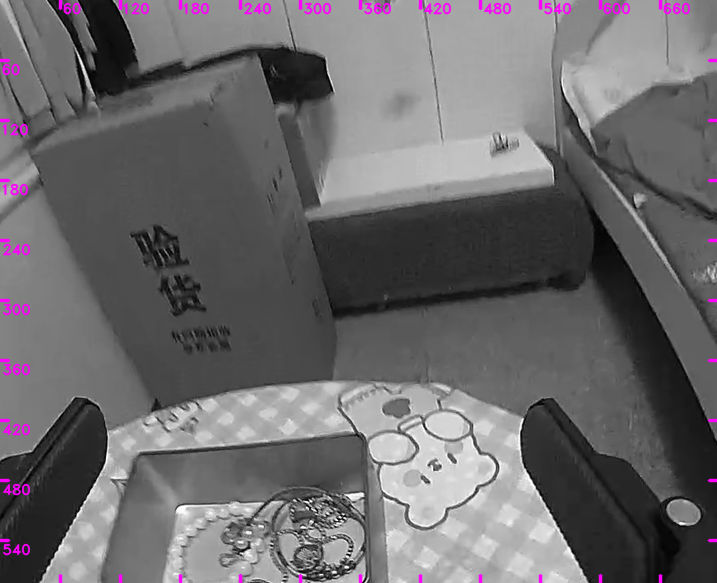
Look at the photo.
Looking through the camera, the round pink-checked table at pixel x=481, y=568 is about 0.259 m away.
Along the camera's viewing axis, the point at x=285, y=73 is 1.168 m out.
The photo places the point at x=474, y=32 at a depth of 1.328 m.
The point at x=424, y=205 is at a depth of 1.303 m.
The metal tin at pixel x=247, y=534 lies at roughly 0.296 m from the camera.
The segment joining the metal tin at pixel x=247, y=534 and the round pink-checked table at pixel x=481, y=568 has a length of 0.144 m.
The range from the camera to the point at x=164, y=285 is 1.026 m.
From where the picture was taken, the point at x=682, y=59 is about 1.284 m away.
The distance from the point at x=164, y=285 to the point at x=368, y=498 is 0.891 m.
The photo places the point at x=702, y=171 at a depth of 0.914 m.
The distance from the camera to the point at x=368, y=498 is 0.244 m.
